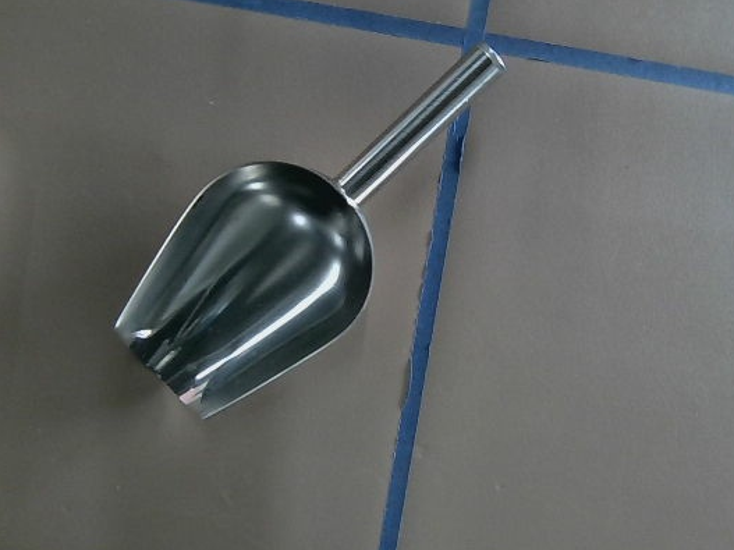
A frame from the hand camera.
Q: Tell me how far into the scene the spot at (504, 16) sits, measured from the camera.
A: 0.359 m
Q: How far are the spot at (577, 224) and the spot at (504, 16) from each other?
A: 0.125 m
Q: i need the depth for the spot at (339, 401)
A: 0.373 m
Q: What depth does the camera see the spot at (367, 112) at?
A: 0.362 m
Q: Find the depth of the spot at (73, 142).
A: 0.365 m
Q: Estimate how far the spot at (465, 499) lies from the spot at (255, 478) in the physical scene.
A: 0.124 m
